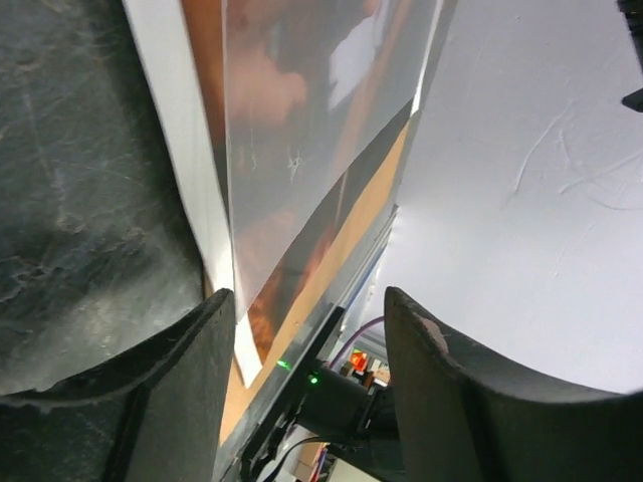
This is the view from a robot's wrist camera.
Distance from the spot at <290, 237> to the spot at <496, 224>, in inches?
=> ~17 inches
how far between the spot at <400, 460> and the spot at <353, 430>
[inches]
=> ~2 inches
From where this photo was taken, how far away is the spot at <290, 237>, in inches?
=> ~9 inches
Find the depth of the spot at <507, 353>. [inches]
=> ~28 inches
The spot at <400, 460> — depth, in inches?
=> ~15 inches
